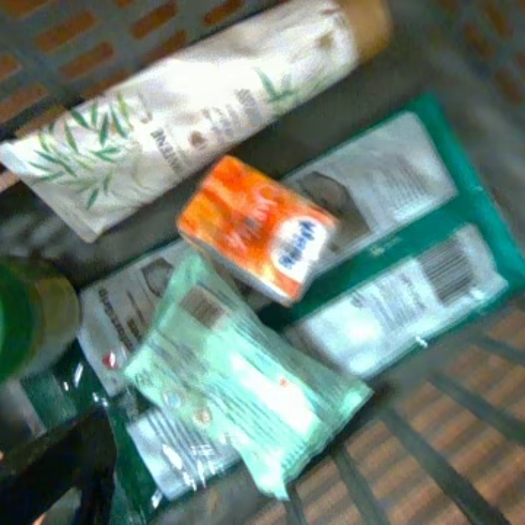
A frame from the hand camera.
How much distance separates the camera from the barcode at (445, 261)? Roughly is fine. about 29 cm
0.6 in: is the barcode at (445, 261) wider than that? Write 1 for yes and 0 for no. 1
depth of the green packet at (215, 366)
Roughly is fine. about 24 cm
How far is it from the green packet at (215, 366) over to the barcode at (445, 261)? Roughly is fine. about 15 cm
